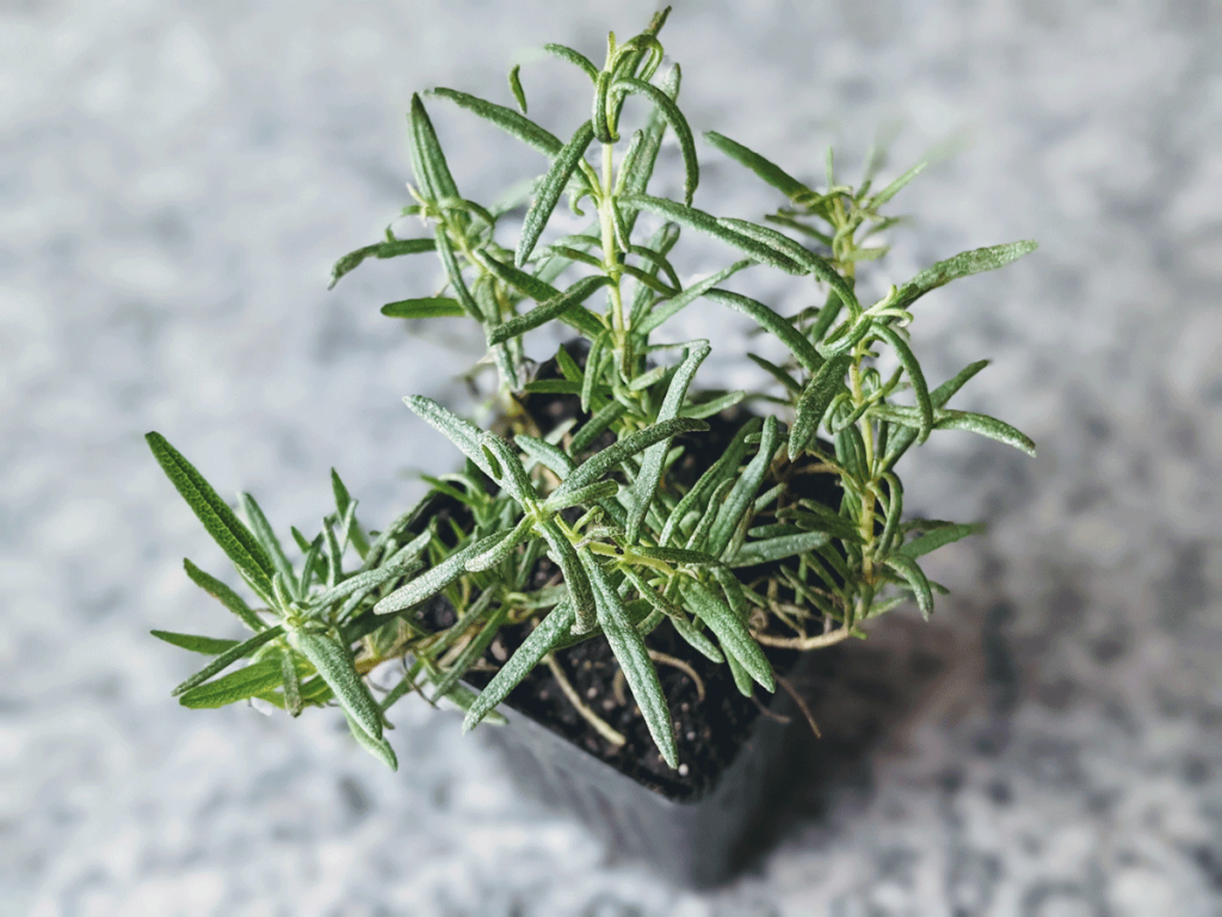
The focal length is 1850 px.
[request] Please report the distance between the lens and the black plastic pot @ (658,813). Give it in cm.
[reply] 31.1 cm
[request] Compute the depth of the silvery-green leaf @ (633,662) in camera coordinates. Give it in cm.
[reply] 24.6 cm
[request] What's the straight distance from the black plastic pot @ (658,813) over to the square nursery pot @ (634,775)? Give it in cm.
[reply] 1.2 cm
[request] How long is the square nursery pot @ (634,775) in actual size? Give it in cm.
[reply] 9.2 cm
[request] If I'm looking through this camera, how far away is the square nursery pot @ (634,775)? Give it in cm.
[reply] 30.3 cm
